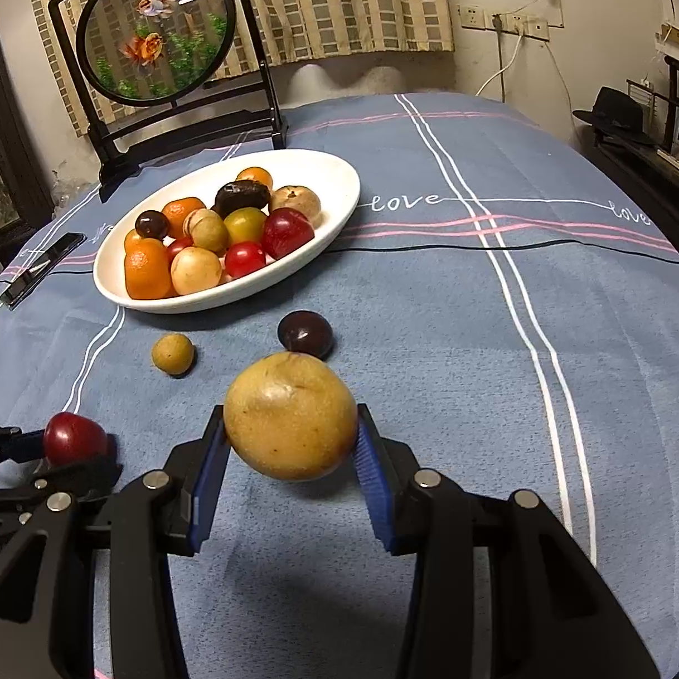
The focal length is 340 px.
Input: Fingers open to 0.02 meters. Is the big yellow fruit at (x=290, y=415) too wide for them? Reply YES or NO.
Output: YES.
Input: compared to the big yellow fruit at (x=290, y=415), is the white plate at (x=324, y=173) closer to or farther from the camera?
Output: Farther.
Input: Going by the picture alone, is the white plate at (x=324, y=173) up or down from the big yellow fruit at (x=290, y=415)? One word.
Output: Up.
